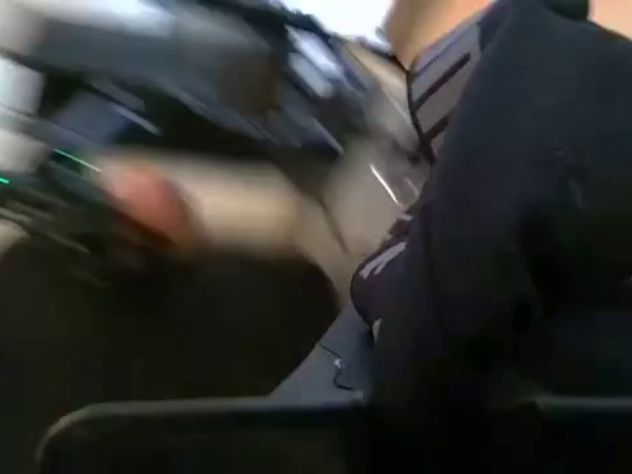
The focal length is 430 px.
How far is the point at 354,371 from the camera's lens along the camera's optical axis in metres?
0.065

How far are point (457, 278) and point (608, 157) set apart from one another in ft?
0.109

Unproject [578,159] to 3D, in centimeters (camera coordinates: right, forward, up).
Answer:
(4.4, 6.8, 1.3)

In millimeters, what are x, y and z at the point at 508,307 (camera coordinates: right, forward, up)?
(30, 64, -11)

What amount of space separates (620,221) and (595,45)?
0.033m

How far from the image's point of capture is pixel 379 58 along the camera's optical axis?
2.518 feet

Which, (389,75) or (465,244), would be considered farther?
(389,75)

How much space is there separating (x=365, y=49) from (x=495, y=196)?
77.2 cm

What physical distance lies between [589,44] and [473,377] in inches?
2.48

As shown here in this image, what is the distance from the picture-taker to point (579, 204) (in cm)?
6.7

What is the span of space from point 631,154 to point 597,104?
1.0 cm

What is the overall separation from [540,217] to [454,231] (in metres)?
0.014

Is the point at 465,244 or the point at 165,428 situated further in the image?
the point at 465,244

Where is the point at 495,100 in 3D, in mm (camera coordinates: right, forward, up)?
(32, 73, 24)

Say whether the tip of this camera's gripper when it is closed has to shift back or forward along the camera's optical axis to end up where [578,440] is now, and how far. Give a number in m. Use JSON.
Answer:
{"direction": "back", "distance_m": 0.074}

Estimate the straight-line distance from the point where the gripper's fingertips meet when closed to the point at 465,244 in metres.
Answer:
0.045

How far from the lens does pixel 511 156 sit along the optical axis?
0.069 meters

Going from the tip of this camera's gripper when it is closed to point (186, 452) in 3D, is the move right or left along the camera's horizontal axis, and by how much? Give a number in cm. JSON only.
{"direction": "left", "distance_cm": 3.1}

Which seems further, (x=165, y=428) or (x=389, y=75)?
(x=389, y=75)

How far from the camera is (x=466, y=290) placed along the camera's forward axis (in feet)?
0.214

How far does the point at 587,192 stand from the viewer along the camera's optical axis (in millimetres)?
67

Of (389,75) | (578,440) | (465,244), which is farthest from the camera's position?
(389,75)

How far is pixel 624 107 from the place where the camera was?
6.8cm

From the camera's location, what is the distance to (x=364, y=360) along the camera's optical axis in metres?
0.069

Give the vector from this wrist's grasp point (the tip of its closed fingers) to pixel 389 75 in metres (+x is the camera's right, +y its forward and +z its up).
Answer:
(0.113, 0.652, 0.309)

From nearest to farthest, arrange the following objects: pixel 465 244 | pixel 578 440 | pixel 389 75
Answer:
pixel 578 440 → pixel 465 244 → pixel 389 75

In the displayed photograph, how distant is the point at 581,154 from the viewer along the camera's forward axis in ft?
0.223
